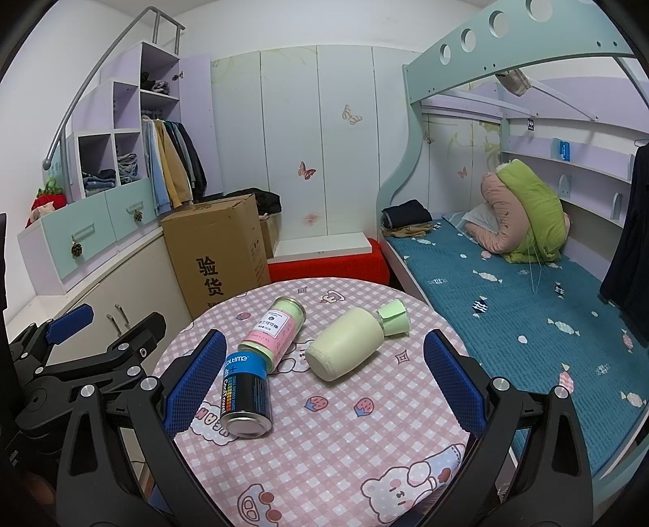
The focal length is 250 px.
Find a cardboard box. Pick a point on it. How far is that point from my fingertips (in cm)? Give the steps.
Where the fingertips would meet: at (326, 330), depth ≈ 12.9 cm
Cardboard box: at (269, 222), depth ≈ 161.3 cm
Forward = object depth - fingertip depth = 161.3 - 12.9 = 148.4 cm
Right of the fingertips ≈ -37.0 cm
Down from the fingertips ≈ -30.0 cm
Distance = √(forward² + right² + down²) = √(148.4² + (-37.0)² + (-30.0)²) = 155.9 cm
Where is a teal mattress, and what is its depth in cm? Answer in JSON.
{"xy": [492, 311], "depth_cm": 84.5}
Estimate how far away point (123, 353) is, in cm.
8.9
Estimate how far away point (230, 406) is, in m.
0.250
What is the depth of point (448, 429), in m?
0.244
